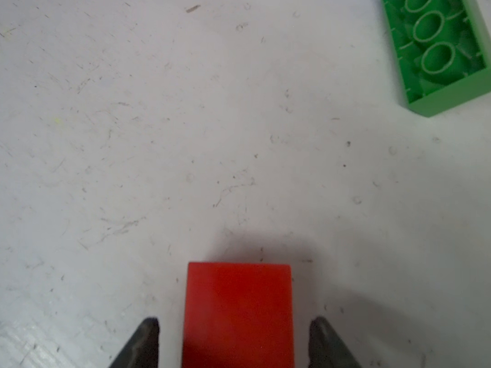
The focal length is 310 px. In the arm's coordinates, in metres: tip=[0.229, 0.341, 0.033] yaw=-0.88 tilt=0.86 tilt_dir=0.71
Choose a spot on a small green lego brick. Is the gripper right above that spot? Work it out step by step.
Small green lego brick: at (441, 40)
Spot straight below the gripper: (236, 334)
Error right in the image ≈ 0.089 m
Error up in the image ≈ 0.106 m
Image right, in the arm's axes = (cos(yaw), sin(yaw)) = (cos(-0.88), sin(-0.88)) = (0.637, -0.771)
Image up, in the arm's axes = (-sin(yaw), cos(yaw)) = (0.771, 0.637)
Move = error right × image right + error up × image up = 0.089 × (0.637, -0.771) + 0.106 × (0.771, 0.637) = (0.138, -0.001) m
Goal = tip + move = (0.229, 0.341) + (0.138, -0.001) = (0.367, 0.340) m
Distance to move = √(0.138² + (-0.001)²) = 0.138 m
Lined up (within 0.02 m)? 0.138 ≥ 0.02, so no
